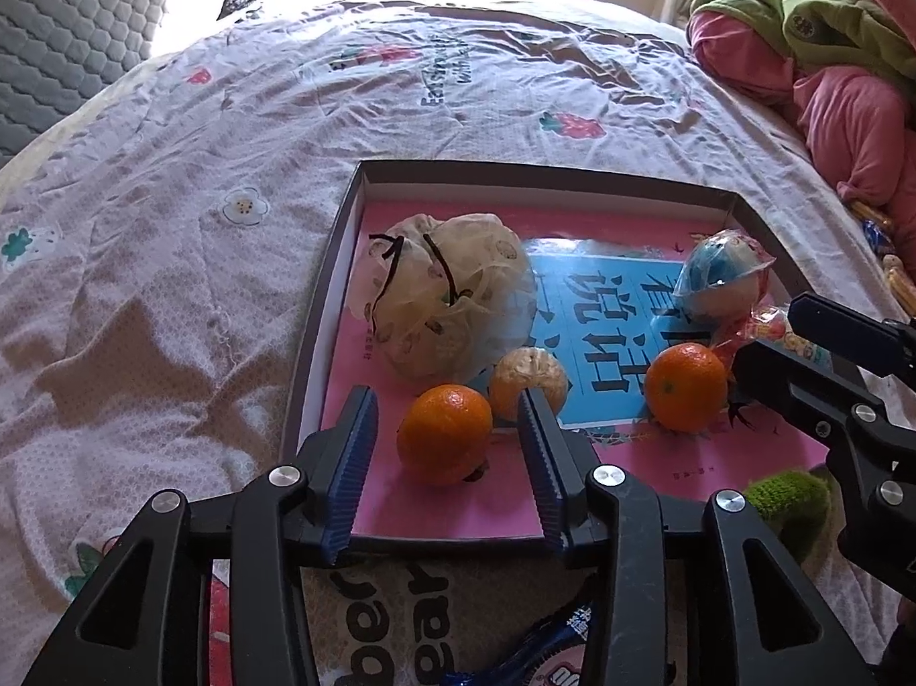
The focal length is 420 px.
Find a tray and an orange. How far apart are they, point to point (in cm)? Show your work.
Tray: at (650, 222), depth ≈ 28.3 cm
Orange: at (444, 433), depth ≈ 12.8 cm
Offset in the image plane ≈ 18.0 cm
Depth offset = 28.3 − 12.8 = 15.5 cm
Distance = √(offset in the image plane² + depth offset²) = √(18.0² + 15.5²) = 23.8 cm
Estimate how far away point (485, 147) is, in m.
0.34
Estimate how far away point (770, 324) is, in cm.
15.9
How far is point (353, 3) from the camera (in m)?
0.70
